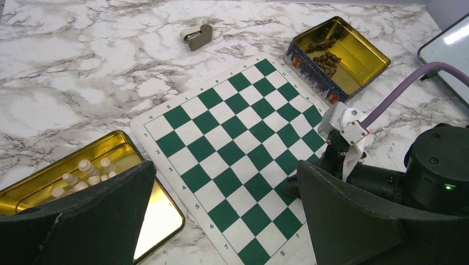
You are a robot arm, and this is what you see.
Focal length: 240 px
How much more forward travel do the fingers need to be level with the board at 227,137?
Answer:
I'd say 7.6 inches.
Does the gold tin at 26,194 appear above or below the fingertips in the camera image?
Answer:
In the camera image, the gold tin at 26,194 is below the fingertips.
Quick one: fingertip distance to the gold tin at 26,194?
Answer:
Around 13.1 inches, I'd say.
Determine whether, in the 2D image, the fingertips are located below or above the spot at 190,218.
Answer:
In the 2D image, the fingertips are above the spot at 190,218.
